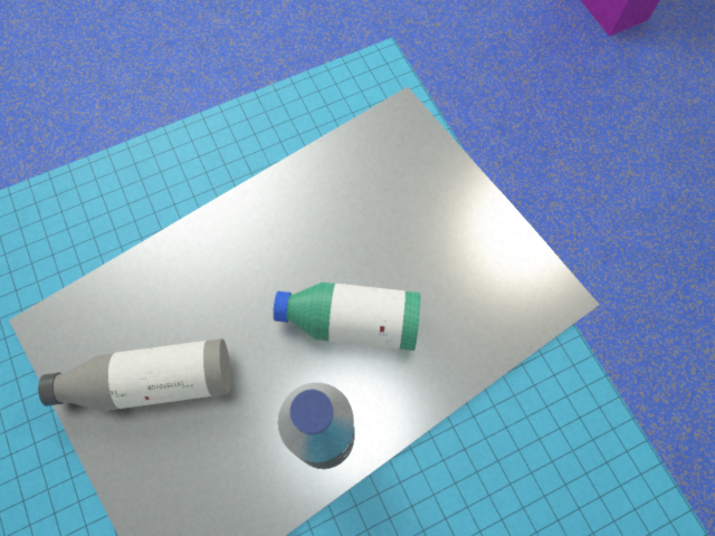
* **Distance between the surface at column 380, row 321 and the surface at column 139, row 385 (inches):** 9.0 inches
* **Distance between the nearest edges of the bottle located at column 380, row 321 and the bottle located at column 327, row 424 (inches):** 2.3 inches
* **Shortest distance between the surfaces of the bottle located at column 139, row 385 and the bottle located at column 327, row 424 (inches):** 2.7 inches
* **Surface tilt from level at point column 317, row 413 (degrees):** 0 degrees
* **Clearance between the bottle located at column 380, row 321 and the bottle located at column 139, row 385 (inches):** 2.0 inches
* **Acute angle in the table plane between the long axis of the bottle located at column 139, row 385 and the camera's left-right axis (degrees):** 8 degrees
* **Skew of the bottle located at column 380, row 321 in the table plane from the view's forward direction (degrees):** 83 degrees
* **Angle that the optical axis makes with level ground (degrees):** 69 degrees
